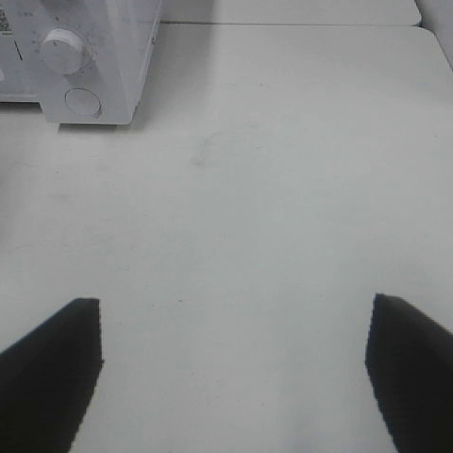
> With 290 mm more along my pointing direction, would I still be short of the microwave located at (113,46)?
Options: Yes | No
Yes
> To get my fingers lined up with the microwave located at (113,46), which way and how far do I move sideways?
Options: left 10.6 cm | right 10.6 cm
left 10.6 cm
